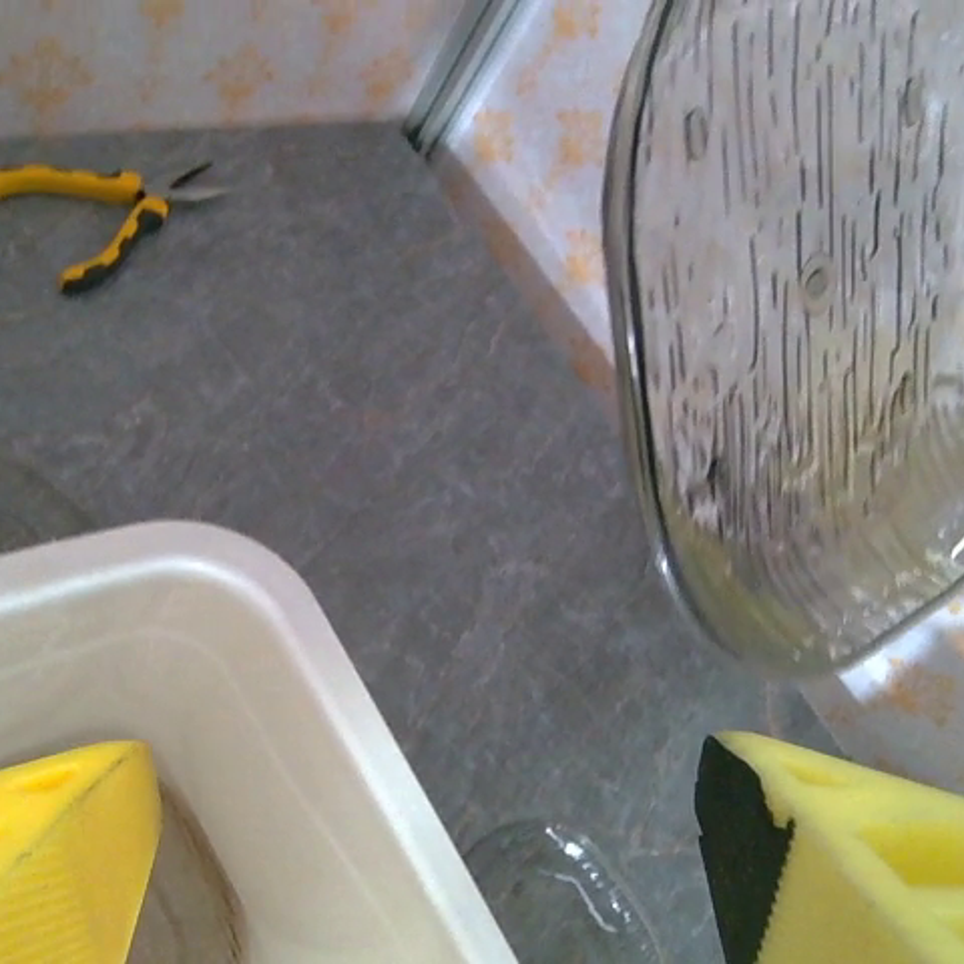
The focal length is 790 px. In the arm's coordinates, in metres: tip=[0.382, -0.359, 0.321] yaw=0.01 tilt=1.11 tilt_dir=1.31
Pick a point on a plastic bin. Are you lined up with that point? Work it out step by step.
Plastic bin: pixel (169, 633)
Where the gripper would land if lowered vertically: (74, 937)
Error right in the image ≈ -0.006 m, after correcting for the viewing angle (in raw pixels, the point is right of the landing spot)
Error up in the image ≈ 0.080 m
Image right, in the arm's axes = (cos(yaw), sin(yaw)) = (cos(0.01), sin(0.01)) = (1.000, 0.010)
Image up, in the arm's axes = (-sin(yaw), cos(yaw)) = (-0.010, 1.000)
Move = error right × image right + error up × image up = -0.006 × (1.000, 0.010) + 0.080 × (-0.010, 1.000) = (-0.007, 0.080) m
Target = tip + move = (0.382, -0.359) + (-0.007, 0.080) = (0.375, -0.279) m
Distance to move = √((-0.007)² + 0.080²) = 0.080 m
Lined up (within 0.02 m)? 0.080 ≥ 0.02, so no
